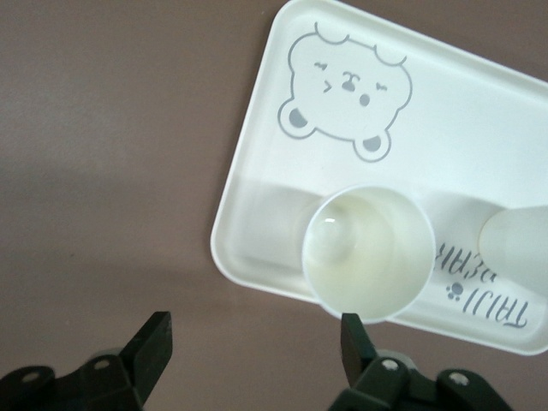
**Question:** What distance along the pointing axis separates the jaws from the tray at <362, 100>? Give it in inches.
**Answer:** Something like 4.2 in.

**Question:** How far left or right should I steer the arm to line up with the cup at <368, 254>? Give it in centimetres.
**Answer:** I'd say 7.7 cm to the right.

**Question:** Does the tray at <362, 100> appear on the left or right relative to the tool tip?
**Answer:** I'd say right.

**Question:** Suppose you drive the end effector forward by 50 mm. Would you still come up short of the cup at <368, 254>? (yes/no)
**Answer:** yes

